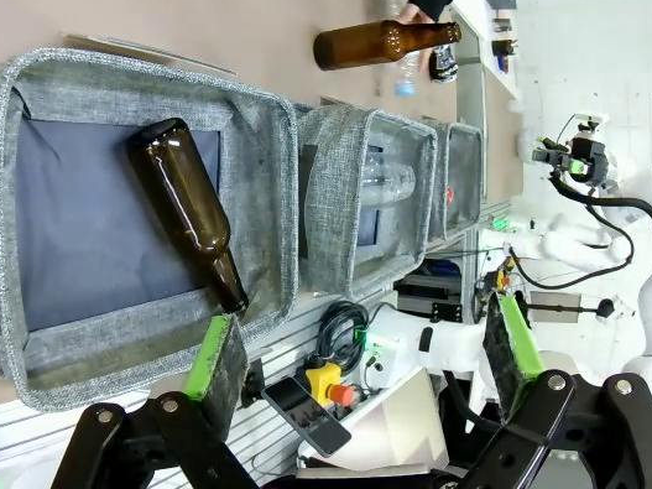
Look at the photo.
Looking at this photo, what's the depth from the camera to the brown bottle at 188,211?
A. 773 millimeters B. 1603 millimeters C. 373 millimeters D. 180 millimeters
C
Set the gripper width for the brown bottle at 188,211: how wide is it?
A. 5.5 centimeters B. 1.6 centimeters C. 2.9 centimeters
A
